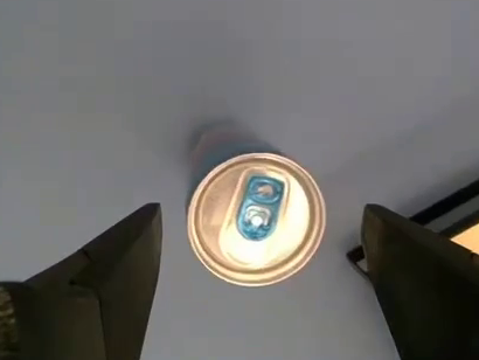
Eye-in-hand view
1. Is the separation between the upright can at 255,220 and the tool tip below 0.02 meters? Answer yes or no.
No.
